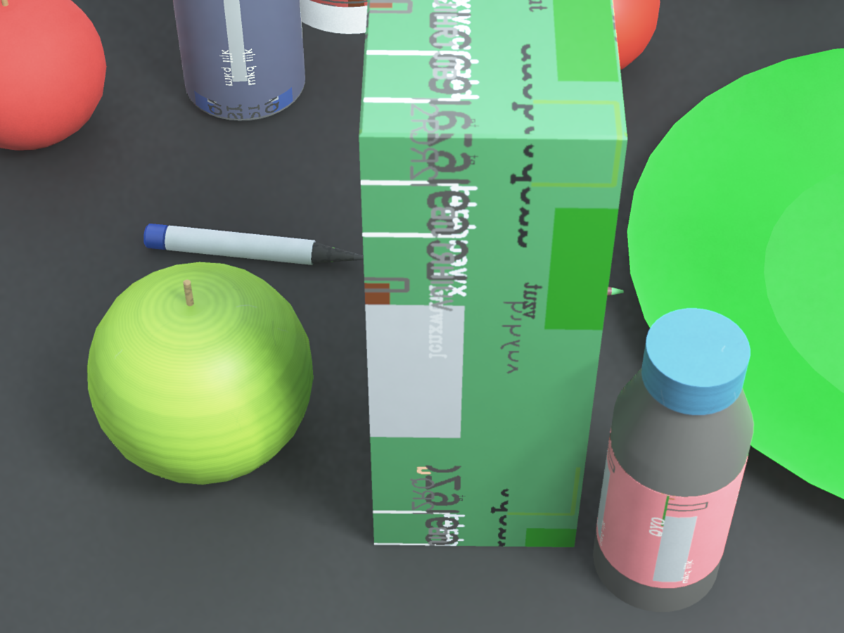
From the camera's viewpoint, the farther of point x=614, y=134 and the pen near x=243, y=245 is the pen near x=243, y=245.
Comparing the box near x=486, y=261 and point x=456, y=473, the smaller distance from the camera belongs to the box near x=486, y=261.
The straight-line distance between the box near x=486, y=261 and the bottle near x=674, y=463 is 3.4 inches.
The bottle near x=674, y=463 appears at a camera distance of 18.6 inches.
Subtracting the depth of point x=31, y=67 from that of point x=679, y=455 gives -6.5 inches.
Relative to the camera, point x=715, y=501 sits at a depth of 19.2 inches.
